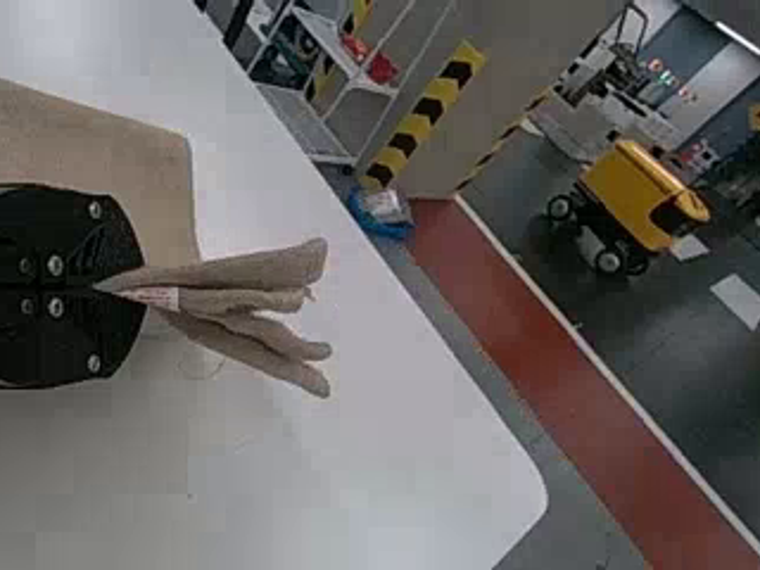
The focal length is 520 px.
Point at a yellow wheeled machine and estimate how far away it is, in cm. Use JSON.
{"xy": [630, 207], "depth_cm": 351.3}
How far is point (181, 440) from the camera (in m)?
0.321
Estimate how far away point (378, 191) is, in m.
2.352
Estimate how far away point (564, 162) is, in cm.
547.1
